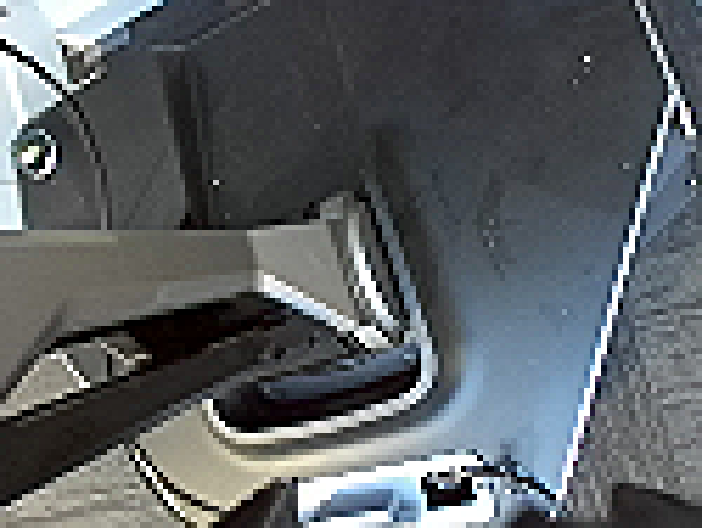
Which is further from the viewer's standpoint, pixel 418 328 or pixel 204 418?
pixel 204 418

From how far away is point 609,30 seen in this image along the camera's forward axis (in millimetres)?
365

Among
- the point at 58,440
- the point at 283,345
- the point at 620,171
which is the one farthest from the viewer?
the point at 620,171

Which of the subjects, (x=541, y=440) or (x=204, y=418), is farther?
(x=204, y=418)

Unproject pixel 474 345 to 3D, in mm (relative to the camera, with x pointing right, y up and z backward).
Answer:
(99, -65, -386)

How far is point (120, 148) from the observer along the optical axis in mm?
536

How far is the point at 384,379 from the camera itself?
44.3 centimetres

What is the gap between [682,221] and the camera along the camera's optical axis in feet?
1.946

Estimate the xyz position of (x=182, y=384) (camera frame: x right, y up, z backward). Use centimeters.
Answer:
(-6.8, -4.9, -20.2)

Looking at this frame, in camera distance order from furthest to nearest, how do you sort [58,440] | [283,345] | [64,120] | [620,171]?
[64,120], [620,171], [283,345], [58,440]

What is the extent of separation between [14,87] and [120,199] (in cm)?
34.9

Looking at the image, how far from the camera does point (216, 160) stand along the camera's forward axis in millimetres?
526

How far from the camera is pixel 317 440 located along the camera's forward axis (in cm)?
42.8

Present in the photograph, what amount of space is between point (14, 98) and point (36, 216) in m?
0.253

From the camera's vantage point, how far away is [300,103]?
494 mm

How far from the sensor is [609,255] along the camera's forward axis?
356mm

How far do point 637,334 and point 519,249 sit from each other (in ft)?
1.155

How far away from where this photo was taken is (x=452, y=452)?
388 mm

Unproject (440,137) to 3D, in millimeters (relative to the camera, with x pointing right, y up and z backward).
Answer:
(76, 106, -408)

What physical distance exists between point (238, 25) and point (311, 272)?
374 millimetres

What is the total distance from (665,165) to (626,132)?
0.040 metres

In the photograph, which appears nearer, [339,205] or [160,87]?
[339,205]

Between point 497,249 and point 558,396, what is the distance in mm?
121
